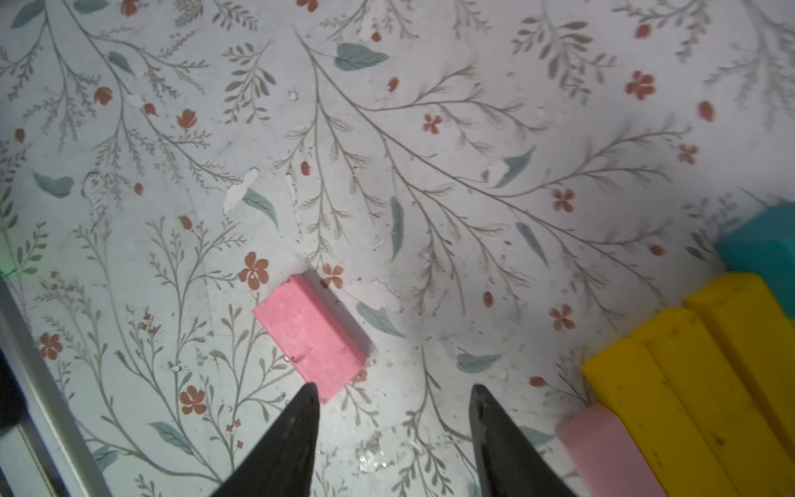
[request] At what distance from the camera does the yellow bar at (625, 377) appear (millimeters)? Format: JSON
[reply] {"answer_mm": 141}
